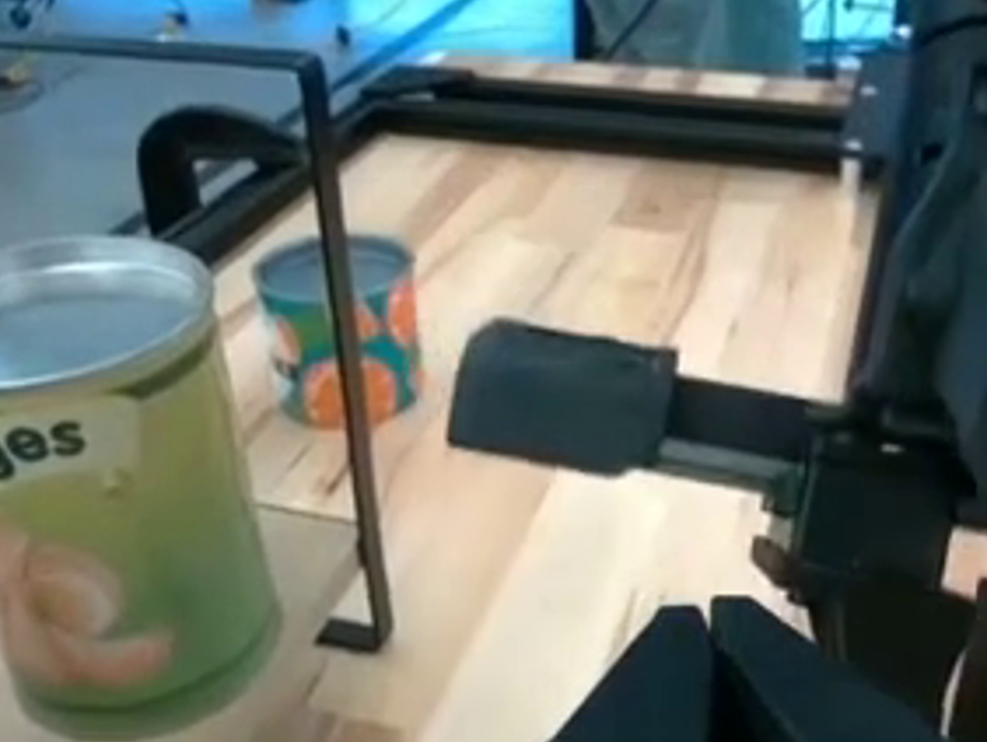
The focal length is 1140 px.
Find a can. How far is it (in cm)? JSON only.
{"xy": [43, 348], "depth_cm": 22.4}
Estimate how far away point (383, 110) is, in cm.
74.3
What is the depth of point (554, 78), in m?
0.823
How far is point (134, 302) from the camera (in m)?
0.241
